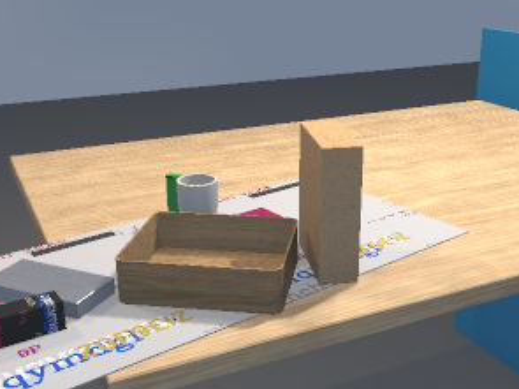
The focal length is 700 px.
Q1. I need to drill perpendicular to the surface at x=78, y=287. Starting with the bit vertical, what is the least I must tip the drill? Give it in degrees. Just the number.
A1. 1

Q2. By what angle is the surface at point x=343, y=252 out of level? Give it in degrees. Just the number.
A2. 90

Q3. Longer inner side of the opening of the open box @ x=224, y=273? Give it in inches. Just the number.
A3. 7

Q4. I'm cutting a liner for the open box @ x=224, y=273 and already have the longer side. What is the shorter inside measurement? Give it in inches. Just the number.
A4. 6

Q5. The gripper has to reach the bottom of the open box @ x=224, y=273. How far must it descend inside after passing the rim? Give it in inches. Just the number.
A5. 2

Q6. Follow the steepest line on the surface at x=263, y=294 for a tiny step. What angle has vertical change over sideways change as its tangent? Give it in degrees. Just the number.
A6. 90

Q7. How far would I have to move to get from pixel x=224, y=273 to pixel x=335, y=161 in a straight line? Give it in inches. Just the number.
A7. 7

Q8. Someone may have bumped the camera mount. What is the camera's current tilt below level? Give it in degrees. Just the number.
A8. 20

